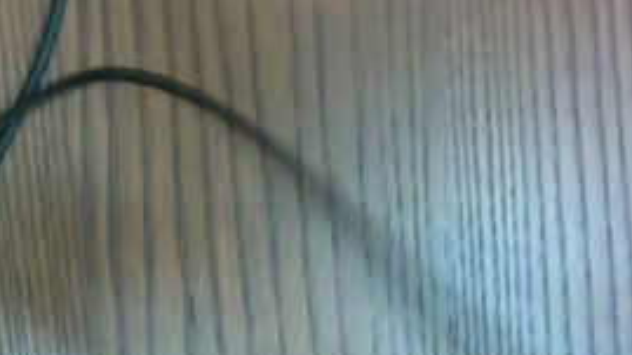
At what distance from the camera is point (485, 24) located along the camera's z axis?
267 millimetres

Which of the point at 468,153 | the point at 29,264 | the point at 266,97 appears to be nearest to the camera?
the point at 29,264

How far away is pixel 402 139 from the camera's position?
0.26 m

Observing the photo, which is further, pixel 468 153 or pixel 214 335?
pixel 468 153

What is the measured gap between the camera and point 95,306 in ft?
0.74

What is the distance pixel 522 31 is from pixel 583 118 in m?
0.04

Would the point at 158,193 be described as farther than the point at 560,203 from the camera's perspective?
No

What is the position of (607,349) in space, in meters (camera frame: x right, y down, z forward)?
(0.097, 0.060, 0.285)

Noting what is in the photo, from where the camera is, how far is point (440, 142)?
0.863 feet

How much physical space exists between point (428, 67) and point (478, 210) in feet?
0.16

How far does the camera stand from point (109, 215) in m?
0.23

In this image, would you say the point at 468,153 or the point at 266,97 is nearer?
the point at 266,97

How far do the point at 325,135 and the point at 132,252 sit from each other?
0.234ft

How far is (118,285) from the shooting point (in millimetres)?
229

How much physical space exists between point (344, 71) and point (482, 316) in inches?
3.69

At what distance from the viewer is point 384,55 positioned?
256 mm

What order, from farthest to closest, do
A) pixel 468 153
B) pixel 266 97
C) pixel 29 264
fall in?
pixel 468 153, pixel 266 97, pixel 29 264

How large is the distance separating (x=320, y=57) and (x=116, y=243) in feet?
0.28

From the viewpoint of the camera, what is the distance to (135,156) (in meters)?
0.23

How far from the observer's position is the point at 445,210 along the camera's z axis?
0.867ft

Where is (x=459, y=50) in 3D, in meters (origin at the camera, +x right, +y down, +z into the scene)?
(0.043, -0.040, 0.264)

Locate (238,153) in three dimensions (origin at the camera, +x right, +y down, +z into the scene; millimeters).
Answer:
(-25, -7, 241)
